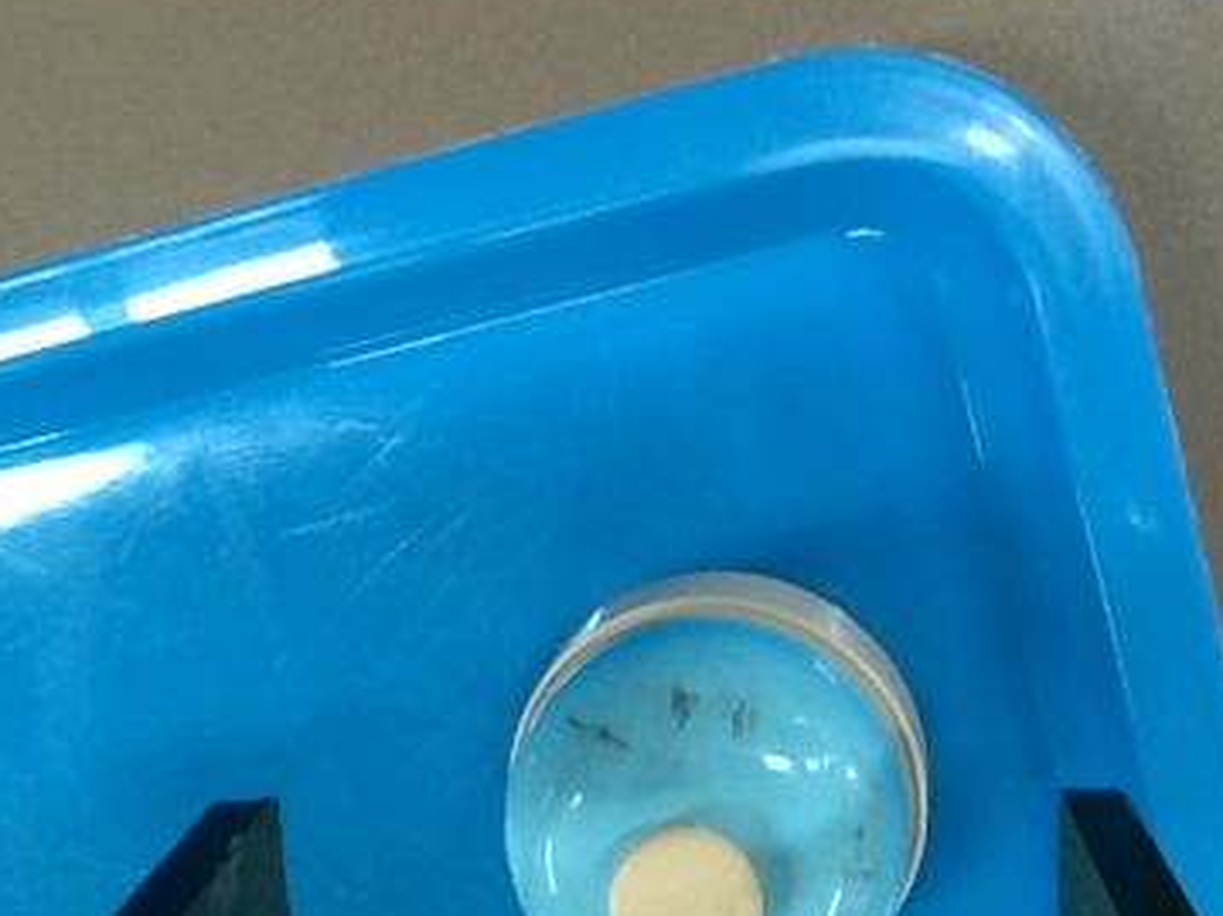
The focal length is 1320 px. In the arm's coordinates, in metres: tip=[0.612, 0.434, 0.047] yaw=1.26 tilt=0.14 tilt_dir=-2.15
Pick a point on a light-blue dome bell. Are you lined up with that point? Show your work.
Light-blue dome bell: pixel (717, 795)
Spot straight below the gripper: (682, 790)
Offset right in the image: about 0.004 m
Offset up in the image: about -0.001 m
Image right, in the arm's axes = (cos(yaw), sin(yaw)) = (cos(1.26), sin(1.26)) = (0.306, 0.952)
Image up, in the arm's axes = (-sin(yaw), cos(yaw)) = (-0.952, 0.306)
Move = offset right * image right + offset up * image up = 0.004 * (0.306, 0.952) + (-0.001) * (-0.952, 0.306) = (0.002, 0.004) m
Goal = tip + move = (0.612, 0.434) + (0.002, 0.004) = (0.614, 0.438) m
Distance to move = sqrt(0.002^2 + 0.004^2) = 0.004 m
Lined up (within 0.02 m)? 0.004 < 0.02, so yes
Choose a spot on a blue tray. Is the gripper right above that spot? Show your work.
Blue tray: pixel (342, 468)
Spot straight below the gripper: (682, 790)
Offset right in the image: about -0.062 m
Offset up in the image: about 0.036 m
Image right, in the arm's axes = (cos(yaw), sin(yaw)) = (cos(1.26), sin(1.26)) = (0.306, 0.952)
Image up, in the arm's axes = (-sin(yaw), cos(yaw)) = (-0.952, 0.306)
Move = offset right * image right + offset up * image up = -0.062 * (0.306, 0.952) + 0.036 * (-0.952, 0.306) = (-0.053, -0.048) m
Goal = tip + move = (0.612, 0.434) + (-0.053, -0.048) = (0.559, 0.386) m
Distance to move = sqrt((-0.053)^2 + (-0.048)^2) = 0.072 m
Lined up (within 0.02 m)? 0.072 >= 0.02, so no
